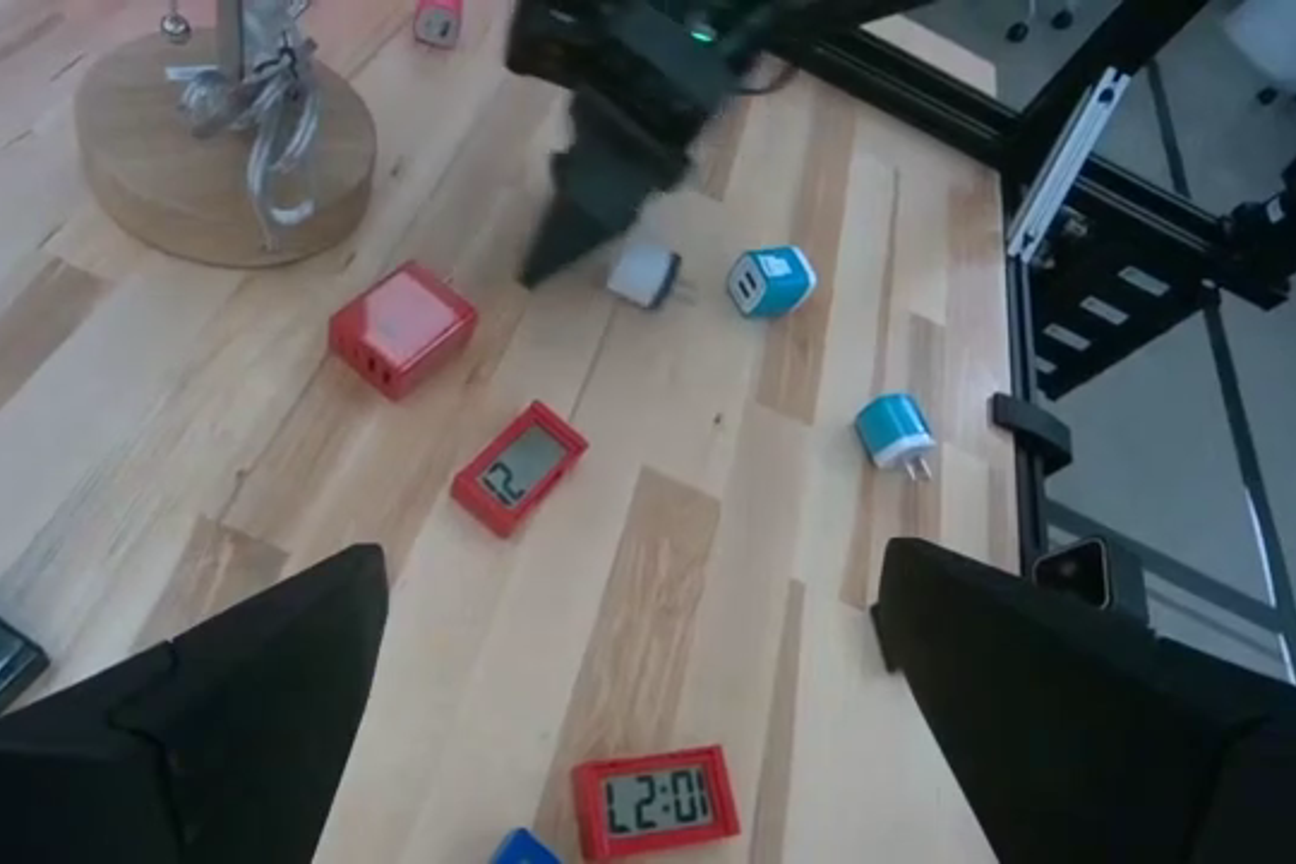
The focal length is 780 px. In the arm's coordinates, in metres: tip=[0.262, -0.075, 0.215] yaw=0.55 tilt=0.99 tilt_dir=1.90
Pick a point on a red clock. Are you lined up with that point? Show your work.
Red clock: at (651, 800)
Going straight down, the gripper lands at: (410, 822)
Offset right in the picture ≈ 0.093 m
Offset up in the picture ≈ 0.011 m
Picture right, in the arm's axes = (cos(yaw), sin(yaw)) = (cos(0.55), sin(0.55)) = (0.853, 0.523)
Picture up, in the arm's axes = (-sin(yaw), cos(yaw)) = (-0.523, 0.853)
Move = offset right · picture right + offset up · picture up = 0.093 · (0.853, 0.523) + 0.011 · (-0.523, 0.853) = (0.074, 0.058) m
New position = tip + move = (0.262, -0.075) + (0.074, 0.058) = (0.336, -0.017) m
Distance to move = √(0.074² + 0.058²) = 0.094 m
Lined up (within 0.02 m)? 0.094 ≥ 0.02, so no
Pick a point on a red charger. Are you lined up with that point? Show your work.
Red charger: at (402, 327)
Going straight down, the gripper lands at: (410, 822)
Offset right in the picture ≈ -0.033 m
Offset up in the picture ≈ 0.208 m
Picture right, in the arm's axes = (cos(yaw), sin(yaw)) = (cos(0.55), sin(0.55)) = (0.853, 0.523)
Picture up, in the arm's axes = (-sin(yaw), cos(yaw)) = (-0.523, 0.853)
Move = offset right · picture right + offset up · picture up = -0.033 · (0.853, 0.523) + 0.208 · (-0.523, 0.853) = (-0.137, 0.160) m
New position = tip + move = (0.262, -0.075) + (-0.137, 0.160) = (0.125, 0.085) m
Distance to move = √((-0.137)² + 0.160²) = 0.211 m
Lined up (within 0.02 m)? 0.211 ≥ 0.02, so no
